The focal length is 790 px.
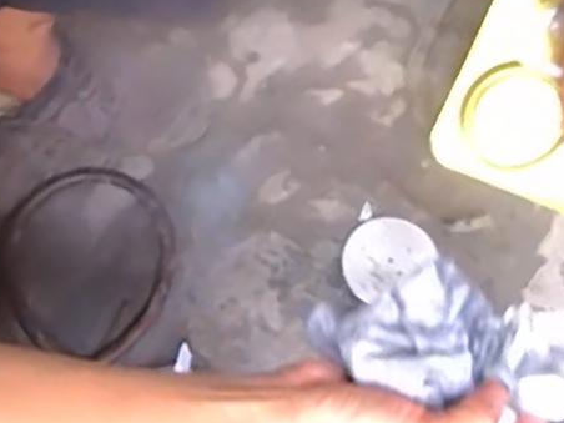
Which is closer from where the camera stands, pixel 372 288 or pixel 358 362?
pixel 358 362

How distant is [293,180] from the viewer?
2.289 feet

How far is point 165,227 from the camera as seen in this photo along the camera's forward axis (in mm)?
697

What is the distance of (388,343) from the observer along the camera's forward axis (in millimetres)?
416

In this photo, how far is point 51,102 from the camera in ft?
2.155

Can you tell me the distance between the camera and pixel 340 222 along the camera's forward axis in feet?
2.235

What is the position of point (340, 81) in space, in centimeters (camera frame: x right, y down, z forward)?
(5.4, -12.1, 74.7)

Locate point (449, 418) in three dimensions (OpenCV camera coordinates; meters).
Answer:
(0.081, 0.101, 0.388)

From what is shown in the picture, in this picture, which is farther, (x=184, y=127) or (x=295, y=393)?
(x=184, y=127)

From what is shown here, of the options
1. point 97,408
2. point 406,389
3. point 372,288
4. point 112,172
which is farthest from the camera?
point 112,172

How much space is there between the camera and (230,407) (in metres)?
0.379

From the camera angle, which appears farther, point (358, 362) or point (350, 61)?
point (350, 61)

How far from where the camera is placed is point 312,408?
0.385 metres

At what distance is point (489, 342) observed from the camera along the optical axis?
431 mm

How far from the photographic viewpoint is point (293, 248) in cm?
68.1

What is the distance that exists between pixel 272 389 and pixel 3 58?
367 mm

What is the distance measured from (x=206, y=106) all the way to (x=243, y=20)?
0.319 feet

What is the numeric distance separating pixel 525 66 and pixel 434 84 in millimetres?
333

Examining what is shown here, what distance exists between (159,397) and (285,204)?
342 mm

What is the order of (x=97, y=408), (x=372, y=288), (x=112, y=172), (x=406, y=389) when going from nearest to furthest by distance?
(x=97, y=408) < (x=406, y=389) < (x=372, y=288) < (x=112, y=172)

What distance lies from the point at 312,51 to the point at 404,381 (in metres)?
0.431

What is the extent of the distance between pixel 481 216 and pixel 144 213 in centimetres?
29.5

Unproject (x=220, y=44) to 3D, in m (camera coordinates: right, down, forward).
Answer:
(-0.058, -0.156, 0.743)
